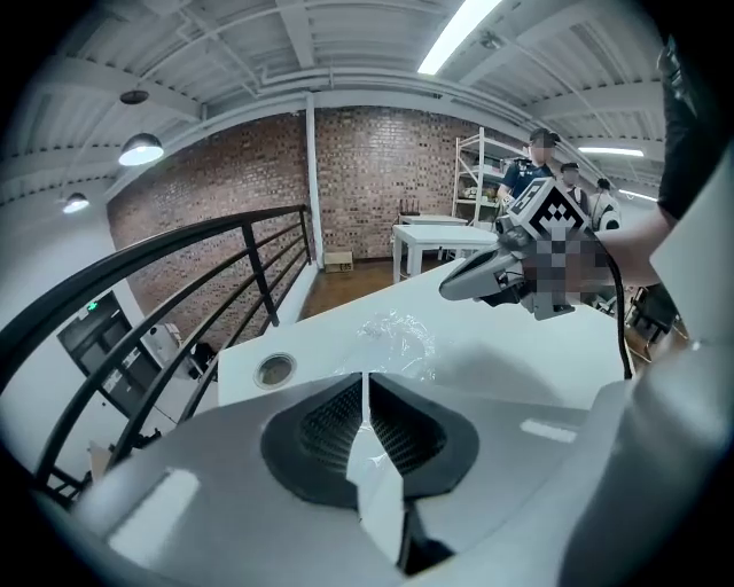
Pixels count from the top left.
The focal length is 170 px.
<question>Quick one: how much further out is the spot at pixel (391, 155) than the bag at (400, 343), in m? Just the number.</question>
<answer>1.79</answer>
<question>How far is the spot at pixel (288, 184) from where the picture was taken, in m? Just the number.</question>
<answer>2.12</answer>
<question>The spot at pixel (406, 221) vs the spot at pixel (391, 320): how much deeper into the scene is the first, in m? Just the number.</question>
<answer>1.87</answer>
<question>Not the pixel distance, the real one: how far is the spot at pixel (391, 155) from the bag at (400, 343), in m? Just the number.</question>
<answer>2.66</answer>
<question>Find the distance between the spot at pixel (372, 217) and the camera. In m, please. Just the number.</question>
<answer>2.46</answer>
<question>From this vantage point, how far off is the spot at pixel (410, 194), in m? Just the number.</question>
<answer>2.33</answer>
